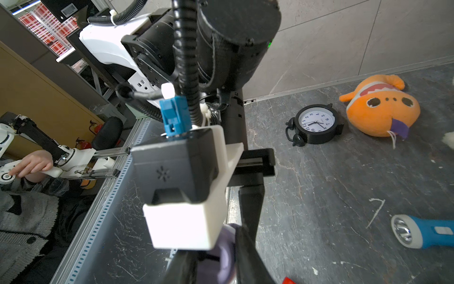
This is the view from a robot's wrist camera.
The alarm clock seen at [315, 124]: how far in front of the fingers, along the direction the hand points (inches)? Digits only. 13.7
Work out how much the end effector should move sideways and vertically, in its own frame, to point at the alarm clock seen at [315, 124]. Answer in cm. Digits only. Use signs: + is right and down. [26.2, 6.7]
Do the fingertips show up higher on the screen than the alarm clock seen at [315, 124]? no
